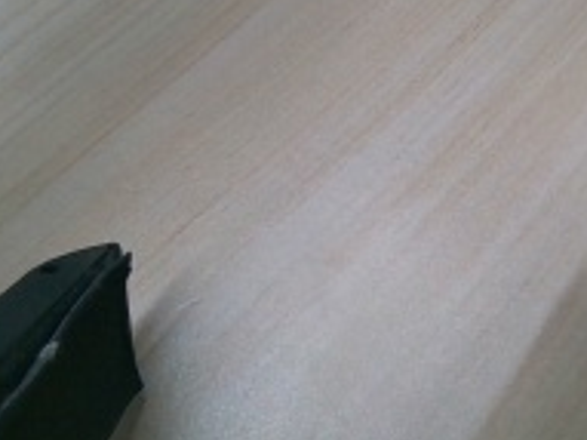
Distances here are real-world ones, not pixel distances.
[request] Any idea how far the spot at <354, 44> is from the spot at <367, 127>?
[reply] 2 cm
[request] How far is the spot at <354, 44> beyond the spot at <585, 309> as seen from the camera?
[reply] 3 cm
[request] Depth to the spot at <367, 127>, please.
[reply] 12 cm
[request] What's the distance from my viewpoint to the spot at <305, 241>?
[reply] 11 cm
[request] Please tell me the depth of the spot at <133, 241> as seen from the camera.
[reply] 12 cm
[request] So how far away from us is the spot at <465, 355> in this picture?
[reply] 10 cm
